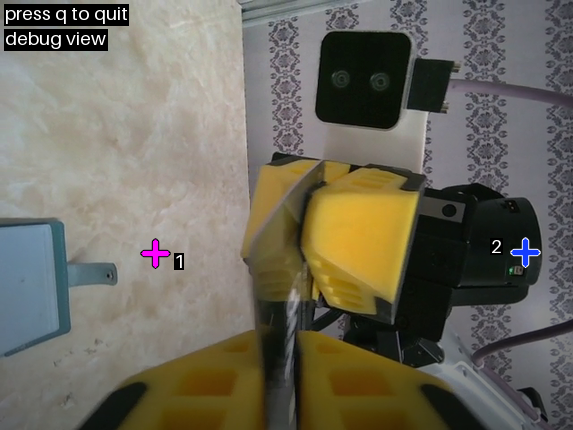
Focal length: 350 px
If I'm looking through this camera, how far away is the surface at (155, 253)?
458 mm.

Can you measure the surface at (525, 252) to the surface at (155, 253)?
399 mm.

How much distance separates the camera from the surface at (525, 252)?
206 mm.

